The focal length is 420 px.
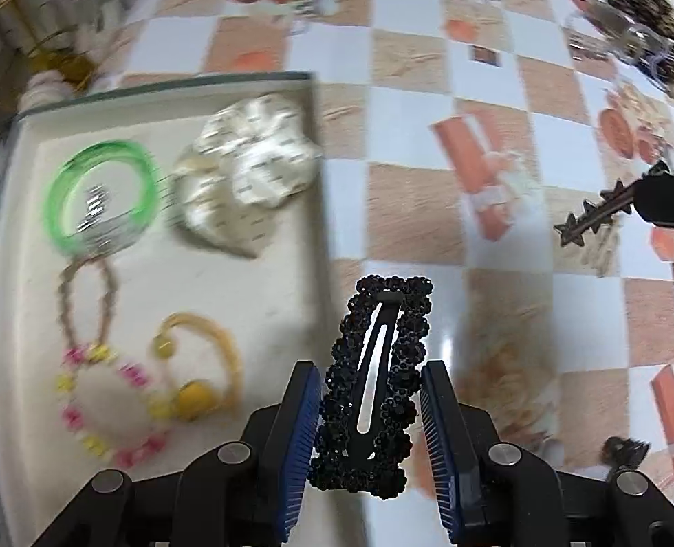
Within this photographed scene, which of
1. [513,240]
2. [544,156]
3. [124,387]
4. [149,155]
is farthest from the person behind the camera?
[544,156]

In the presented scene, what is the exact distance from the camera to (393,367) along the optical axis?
12.5 centimetres

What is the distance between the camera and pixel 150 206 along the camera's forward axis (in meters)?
0.232

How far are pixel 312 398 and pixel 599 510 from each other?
0.076 meters

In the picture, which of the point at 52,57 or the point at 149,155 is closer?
the point at 149,155

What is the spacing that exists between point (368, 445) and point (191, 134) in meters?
0.227

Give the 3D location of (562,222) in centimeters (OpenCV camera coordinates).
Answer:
(16.0, -3.6, 27.0)

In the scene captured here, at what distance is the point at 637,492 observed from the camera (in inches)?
2.23

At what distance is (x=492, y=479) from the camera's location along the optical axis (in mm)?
73

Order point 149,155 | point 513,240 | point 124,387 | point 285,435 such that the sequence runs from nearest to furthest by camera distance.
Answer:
1. point 285,435
2. point 124,387
3. point 149,155
4. point 513,240

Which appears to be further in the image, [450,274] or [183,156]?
[450,274]

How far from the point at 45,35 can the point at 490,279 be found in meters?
1.198

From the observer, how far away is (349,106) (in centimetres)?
28.1

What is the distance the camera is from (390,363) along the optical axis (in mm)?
126

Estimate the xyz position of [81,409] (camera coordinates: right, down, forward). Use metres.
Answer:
(-0.150, 0.079, 0.206)

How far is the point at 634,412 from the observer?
0.773 feet

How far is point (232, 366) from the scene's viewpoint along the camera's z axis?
0.223 meters

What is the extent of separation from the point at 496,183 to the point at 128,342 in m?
0.257

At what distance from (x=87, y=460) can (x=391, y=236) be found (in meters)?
0.232

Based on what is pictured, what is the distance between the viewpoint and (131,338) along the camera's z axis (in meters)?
0.220

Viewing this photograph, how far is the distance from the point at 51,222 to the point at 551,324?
1.057 ft

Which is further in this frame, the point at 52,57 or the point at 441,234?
the point at 52,57

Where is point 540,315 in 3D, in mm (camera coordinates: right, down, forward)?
(131, 28, 251)
